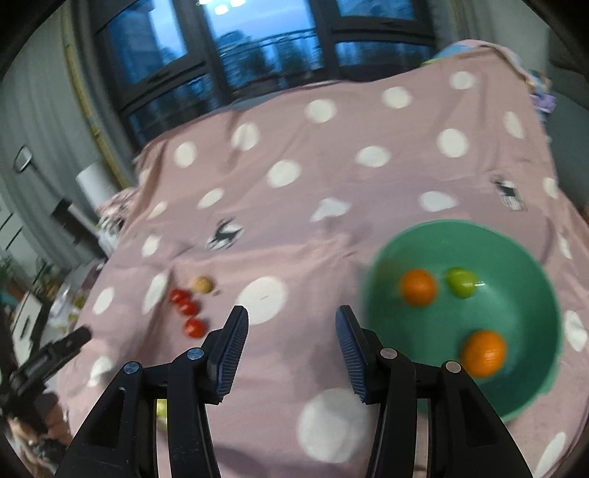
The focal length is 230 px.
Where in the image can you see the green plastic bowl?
[526,258]

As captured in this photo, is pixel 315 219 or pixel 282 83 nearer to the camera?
pixel 315 219

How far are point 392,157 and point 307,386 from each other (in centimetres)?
44.9

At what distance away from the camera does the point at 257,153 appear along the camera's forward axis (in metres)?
0.517

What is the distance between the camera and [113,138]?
801mm

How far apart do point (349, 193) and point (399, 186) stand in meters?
0.098

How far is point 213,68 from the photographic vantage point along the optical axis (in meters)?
0.791

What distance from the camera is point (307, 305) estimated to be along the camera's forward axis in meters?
0.259

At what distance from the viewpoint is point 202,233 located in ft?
1.410

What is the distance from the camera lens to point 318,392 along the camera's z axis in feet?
0.580

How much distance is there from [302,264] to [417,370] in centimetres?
23.6

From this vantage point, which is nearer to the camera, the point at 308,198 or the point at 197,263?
the point at 197,263

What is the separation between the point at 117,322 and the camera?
305 millimetres

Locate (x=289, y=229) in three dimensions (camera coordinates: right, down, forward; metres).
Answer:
(-0.006, -0.036, 0.362)

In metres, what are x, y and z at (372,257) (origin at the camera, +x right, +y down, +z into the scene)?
(0.094, 0.006, 0.259)

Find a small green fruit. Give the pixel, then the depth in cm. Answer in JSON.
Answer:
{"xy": [461, 281], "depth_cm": 20.2}

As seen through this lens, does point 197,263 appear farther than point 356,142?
No

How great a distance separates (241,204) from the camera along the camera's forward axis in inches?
18.26

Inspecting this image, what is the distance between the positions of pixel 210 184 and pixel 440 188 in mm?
544
